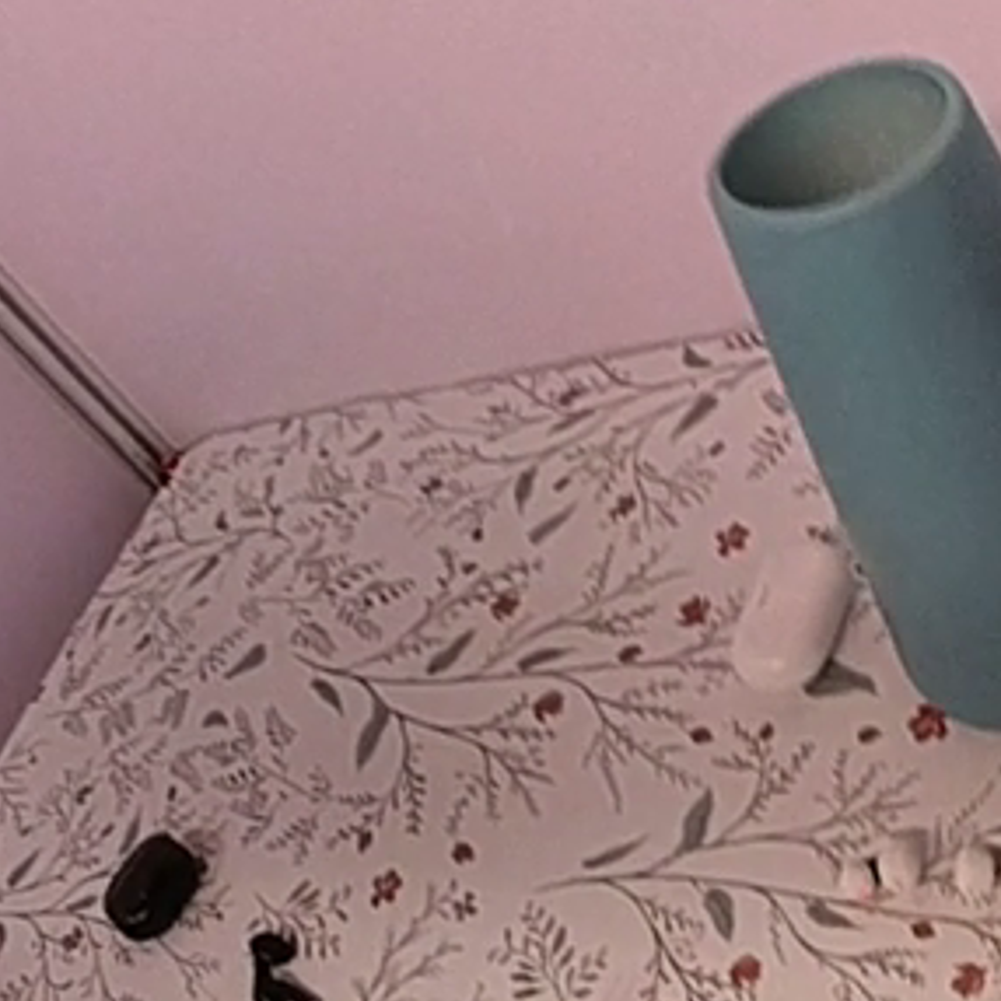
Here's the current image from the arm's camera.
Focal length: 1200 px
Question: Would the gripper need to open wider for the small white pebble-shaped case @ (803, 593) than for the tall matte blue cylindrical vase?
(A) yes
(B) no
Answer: B

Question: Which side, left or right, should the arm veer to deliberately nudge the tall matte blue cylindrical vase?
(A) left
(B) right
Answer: B

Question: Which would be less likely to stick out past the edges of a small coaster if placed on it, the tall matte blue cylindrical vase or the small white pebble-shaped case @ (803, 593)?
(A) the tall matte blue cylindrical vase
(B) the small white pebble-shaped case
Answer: B

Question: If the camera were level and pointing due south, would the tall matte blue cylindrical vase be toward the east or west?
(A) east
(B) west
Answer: B

